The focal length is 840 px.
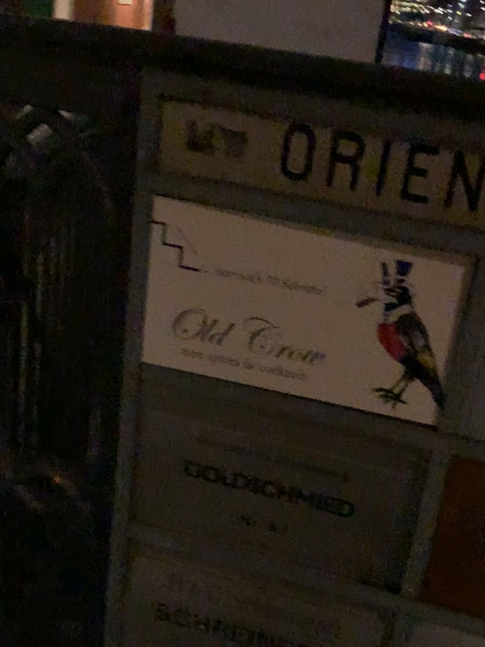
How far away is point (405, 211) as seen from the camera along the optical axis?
778 millimetres

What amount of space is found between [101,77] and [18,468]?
51 cm

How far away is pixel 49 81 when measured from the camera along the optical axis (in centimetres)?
89

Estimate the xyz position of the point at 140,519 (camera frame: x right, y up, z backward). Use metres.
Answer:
(-0.12, -0.23, -0.99)

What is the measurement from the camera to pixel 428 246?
0.79 meters

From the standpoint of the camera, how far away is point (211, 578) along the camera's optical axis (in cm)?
98

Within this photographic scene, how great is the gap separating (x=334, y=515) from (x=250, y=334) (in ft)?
0.74

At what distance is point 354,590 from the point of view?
3.02 feet

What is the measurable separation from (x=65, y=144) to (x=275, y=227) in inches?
10.8

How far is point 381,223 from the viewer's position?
2.60 ft

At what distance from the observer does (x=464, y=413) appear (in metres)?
0.81

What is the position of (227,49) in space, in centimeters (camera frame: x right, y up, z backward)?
(-1, 25, -80)

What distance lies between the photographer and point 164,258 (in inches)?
34.1

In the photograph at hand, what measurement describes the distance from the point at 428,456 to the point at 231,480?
0.74 feet

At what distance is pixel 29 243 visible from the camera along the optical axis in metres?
1.75

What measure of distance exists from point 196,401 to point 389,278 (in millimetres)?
252

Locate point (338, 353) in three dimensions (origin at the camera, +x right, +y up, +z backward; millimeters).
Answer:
(97, -31, -844)
